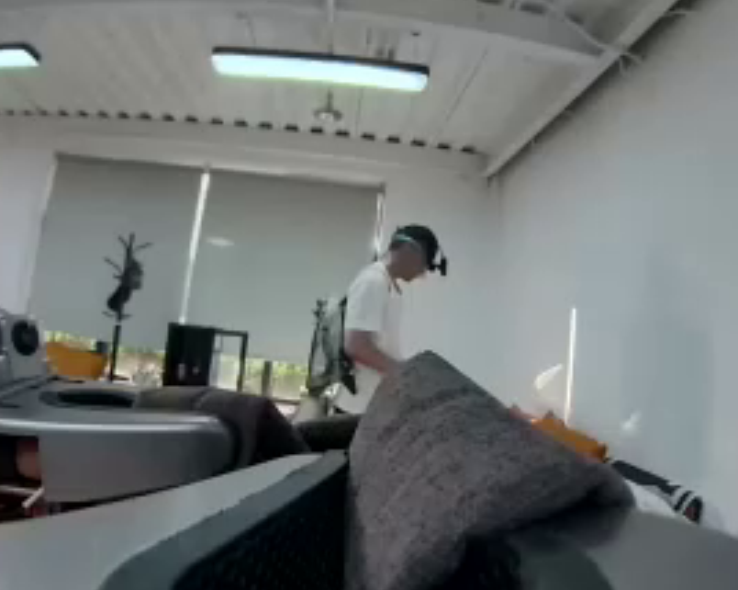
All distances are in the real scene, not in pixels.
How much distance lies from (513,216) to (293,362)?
228.6cm

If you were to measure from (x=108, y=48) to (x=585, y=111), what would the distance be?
3.277 m

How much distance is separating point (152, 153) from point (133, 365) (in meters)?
1.979

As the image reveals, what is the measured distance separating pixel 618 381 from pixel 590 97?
5.550ft

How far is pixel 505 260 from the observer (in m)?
3.456

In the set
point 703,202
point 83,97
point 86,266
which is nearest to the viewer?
point 703,202

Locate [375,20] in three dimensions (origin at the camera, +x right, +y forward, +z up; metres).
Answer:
(0.037, 1.778, 1.344)

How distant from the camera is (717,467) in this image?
3.966ft

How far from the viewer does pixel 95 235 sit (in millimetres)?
3475

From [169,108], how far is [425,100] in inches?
88.53

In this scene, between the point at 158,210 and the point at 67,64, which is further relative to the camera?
the point at 158,210

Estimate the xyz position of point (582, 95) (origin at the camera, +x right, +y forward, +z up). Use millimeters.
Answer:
(1396, 2324, 1266)

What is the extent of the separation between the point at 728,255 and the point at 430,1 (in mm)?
1752

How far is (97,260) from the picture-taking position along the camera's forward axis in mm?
3463

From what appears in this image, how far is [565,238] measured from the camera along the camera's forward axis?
250.6 cm

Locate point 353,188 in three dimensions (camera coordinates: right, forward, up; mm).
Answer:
(-142, 3817, 999)

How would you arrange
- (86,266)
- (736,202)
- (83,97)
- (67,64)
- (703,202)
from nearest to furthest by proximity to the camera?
1. (736,202)
2. (703,202)
3. (67,64)
4. (83,97)
5. (86,266)

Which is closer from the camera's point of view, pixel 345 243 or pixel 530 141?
pixel 530 141

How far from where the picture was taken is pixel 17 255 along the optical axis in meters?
3.222

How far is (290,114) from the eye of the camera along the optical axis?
3.252m

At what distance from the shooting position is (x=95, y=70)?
2594 millimetres

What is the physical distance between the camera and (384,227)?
367.5 centimetres

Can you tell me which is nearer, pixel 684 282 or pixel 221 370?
pixel 684 282
